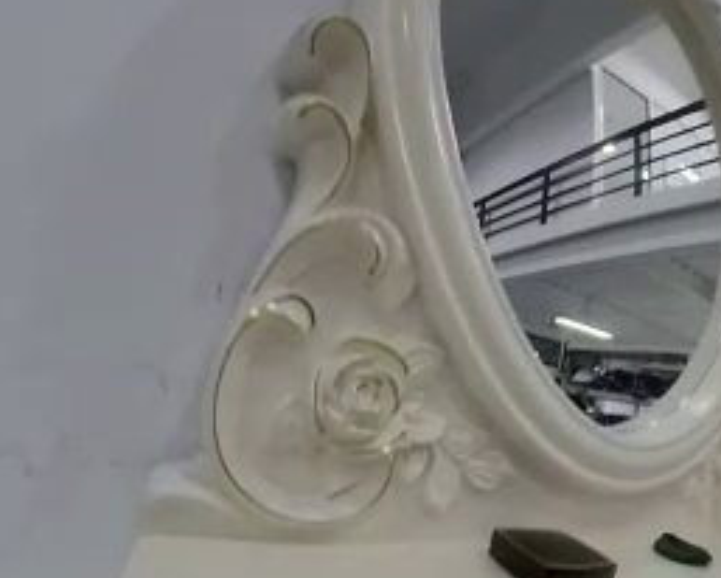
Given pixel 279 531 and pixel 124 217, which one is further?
pixel 124 217

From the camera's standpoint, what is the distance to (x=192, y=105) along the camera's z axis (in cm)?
28.1

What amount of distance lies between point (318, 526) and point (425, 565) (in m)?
0.07

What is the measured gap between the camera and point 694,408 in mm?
374

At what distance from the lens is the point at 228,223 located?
0.28 meters

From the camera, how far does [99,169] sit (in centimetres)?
25.8

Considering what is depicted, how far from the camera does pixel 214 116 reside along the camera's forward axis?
11.20 inches

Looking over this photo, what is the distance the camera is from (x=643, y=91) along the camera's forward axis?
4.68 metres

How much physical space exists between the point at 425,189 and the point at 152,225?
170mm

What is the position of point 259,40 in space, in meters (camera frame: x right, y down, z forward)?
(-0.068, -0.181, 0.301)

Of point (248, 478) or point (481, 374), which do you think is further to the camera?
point (481, 374)

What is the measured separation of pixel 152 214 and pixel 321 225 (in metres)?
0.11

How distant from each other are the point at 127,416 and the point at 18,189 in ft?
0.55

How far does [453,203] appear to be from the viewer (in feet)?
0.90

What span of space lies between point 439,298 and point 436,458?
10.6 cm

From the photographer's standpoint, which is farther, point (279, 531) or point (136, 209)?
point (136, 209)

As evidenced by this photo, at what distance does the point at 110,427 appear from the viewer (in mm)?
234

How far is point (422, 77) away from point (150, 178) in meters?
0.18

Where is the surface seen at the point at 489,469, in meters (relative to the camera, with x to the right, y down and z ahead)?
(0.095, 0.125, 0.278)

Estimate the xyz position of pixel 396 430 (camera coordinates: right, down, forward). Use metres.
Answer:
(0.022, 0.082, 0.240)

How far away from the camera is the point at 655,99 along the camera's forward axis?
4687 millimetres
